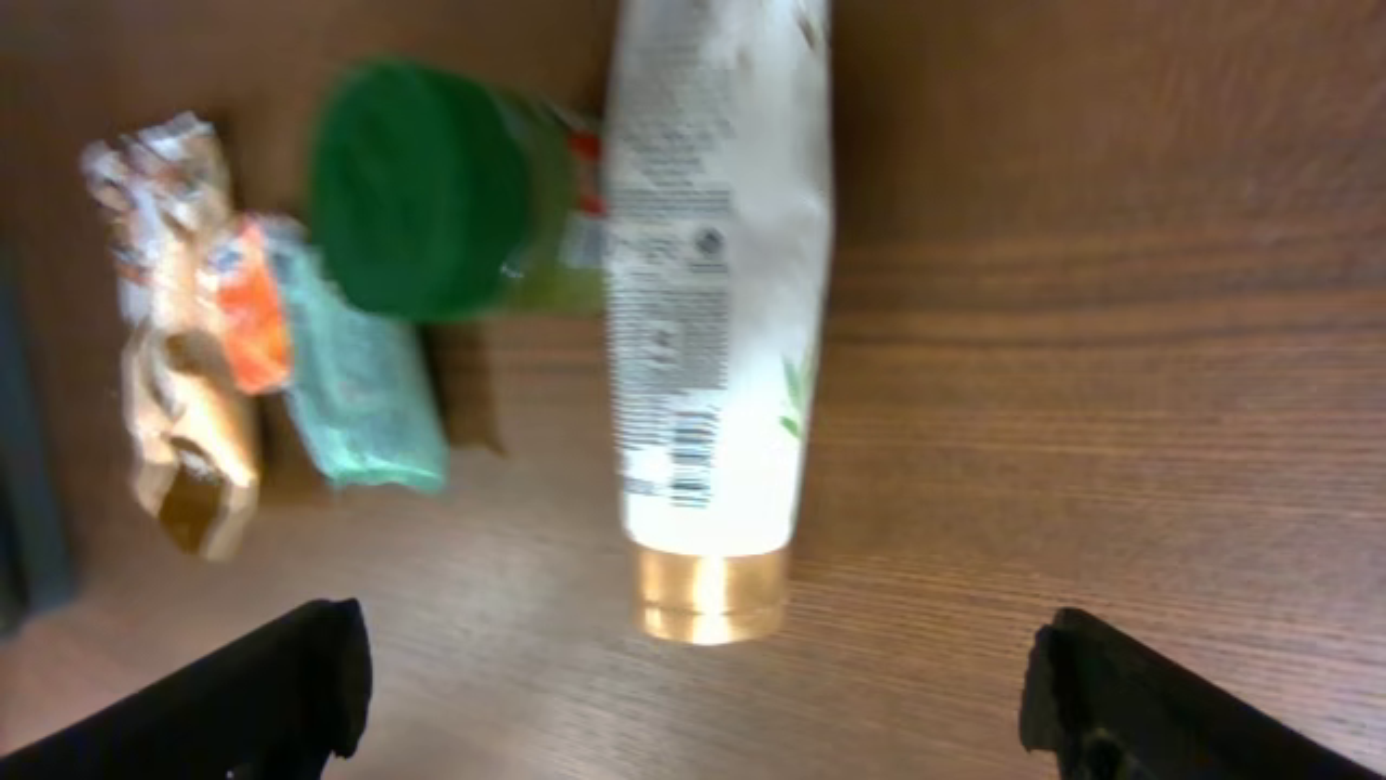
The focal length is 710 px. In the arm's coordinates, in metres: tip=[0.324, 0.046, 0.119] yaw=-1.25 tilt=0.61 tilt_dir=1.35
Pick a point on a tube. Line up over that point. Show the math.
Tube: at (720, 163)
Spot straight below the gripper: (912, 463)
Error right in the image ≈ -0.048 m
Error up in the image ≈ 0.083 m
Image right, in the arm's axes = (cos(yaw), sin(yaw)) = (cos(-1.25), sin(-1.25)) = (0.315, -0.949)
Image up, in the arm's axes = (-sin(yaw), cos(yaw)) = (0.949, 0.315)
Move = error right × image right + error up × image up = -0.048 × (0.315, -0.949) + 0.083 × (0.949, 0.315) = (0.064, 0.072) m
Target = tip + move = (0.324, 0.046) + (0.064, 0.072) = (0.388, 0.118) m
Distance to move = √(0.064² + 0.072²) = 0.096 m
Lined up already (within 0.02 m)? 0.096 ≥ 0.02, so no
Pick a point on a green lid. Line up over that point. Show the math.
Green lid: at (421, 172)
Spot straight below the gripper: (912, 463)
Error right in the image ≈ -0.101 m
Error up in the image ≈ 0.077 m
Image right, in the arm's axes = (cos(yaw), sin(yaw)) = (cos(-1.25), sin(-1.25)) = (0.315, -0.949)
Image up, in the arm's axes = (-sin(yaw), cos(yaw)) = (0.949, 0.315)
Move = error right × image right + error up × image up = -0.101 × (0.315, -0.949) + 0.077 × (0.949, 0.315) = (0.041, 0.120) m
Target = tip + move = (0.324, 0.046) + (0.041, 0.120) = (0.365, 0.166) m
Distance to move = √(0.041² + 0.120²) = 0.127 m
Lined up already (within 0.02 m)? 0.127 ≥ 0.02, so no
